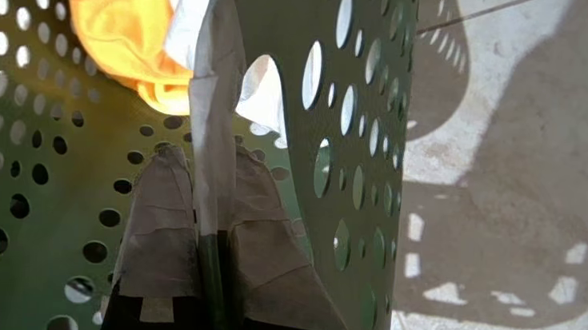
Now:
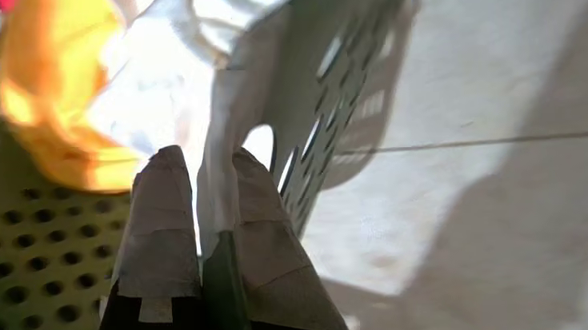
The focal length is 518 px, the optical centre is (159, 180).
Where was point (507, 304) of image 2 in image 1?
[578, 173]
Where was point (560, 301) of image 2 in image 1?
out of view
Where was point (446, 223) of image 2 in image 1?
[502, 97]
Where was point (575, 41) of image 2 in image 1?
out of view
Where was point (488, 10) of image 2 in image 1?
out of view
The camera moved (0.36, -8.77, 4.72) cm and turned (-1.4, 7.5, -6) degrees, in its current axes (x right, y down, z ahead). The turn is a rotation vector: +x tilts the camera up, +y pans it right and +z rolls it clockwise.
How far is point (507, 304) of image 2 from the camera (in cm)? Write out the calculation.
In image 1: (578, 173)
Lens distortion: small
Corrected for the turn = (578, 173) rotated by (1.4, -7.5, 6) degrees = (475, 198)
Shift in y = 198 - 304 = -106 px
Pixels from centre = 198 - 180 = 18 px
Depth = (focal length * move down - pixels from centre * move ahead) / shift = (518 * (-8.77) - 18 * 4.72) / (-106) = (-4542.86 - 84.96) / (-106) = -4627.82 / (-106) = 43.7 cm
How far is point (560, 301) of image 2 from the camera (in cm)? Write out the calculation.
In image 1: out of view, so can't triangulate
Depth ≈ 41.3 cm
